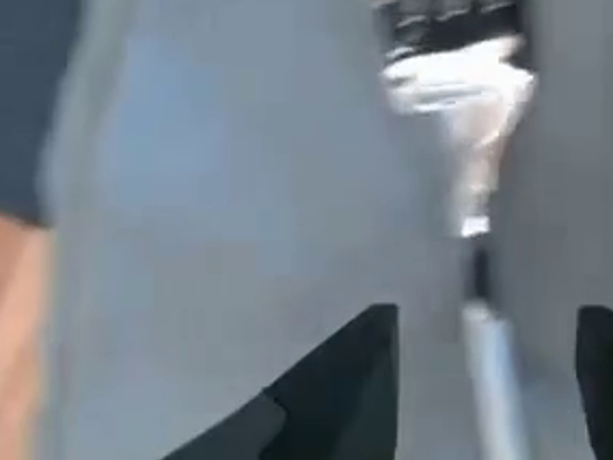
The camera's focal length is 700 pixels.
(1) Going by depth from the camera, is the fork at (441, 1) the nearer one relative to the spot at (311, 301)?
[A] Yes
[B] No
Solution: A
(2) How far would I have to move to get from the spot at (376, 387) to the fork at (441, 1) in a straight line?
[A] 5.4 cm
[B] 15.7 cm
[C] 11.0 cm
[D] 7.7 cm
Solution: D
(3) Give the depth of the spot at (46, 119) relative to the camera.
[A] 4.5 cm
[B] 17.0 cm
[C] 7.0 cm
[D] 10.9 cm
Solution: B
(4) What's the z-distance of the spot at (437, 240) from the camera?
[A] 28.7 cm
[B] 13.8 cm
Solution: B
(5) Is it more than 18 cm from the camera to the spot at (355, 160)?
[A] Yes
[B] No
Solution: B
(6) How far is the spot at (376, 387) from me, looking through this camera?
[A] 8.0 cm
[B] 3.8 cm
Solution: A
